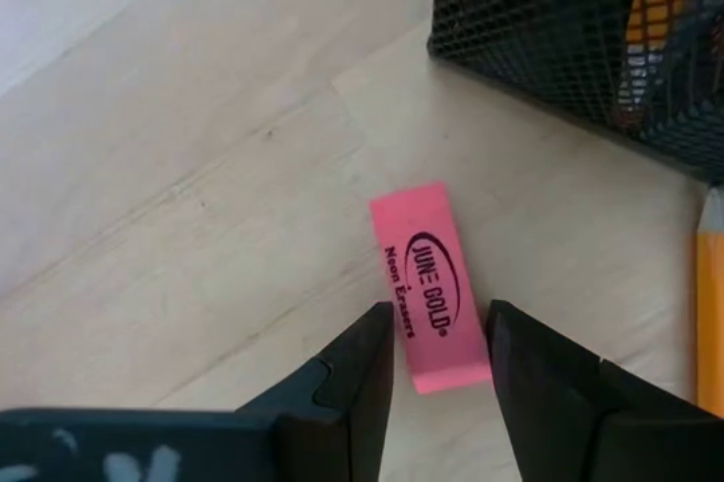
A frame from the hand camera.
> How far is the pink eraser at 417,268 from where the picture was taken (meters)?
Roughly 0.105 meters from the viewpoint.
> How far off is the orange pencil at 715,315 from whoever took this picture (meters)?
0.105 meters or so.
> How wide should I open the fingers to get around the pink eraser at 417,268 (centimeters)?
1.8 centimeters wide.
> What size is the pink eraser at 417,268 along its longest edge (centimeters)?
around 5.0 centimeters
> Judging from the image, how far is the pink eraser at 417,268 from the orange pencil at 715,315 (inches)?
It comes to 2.9 inches.
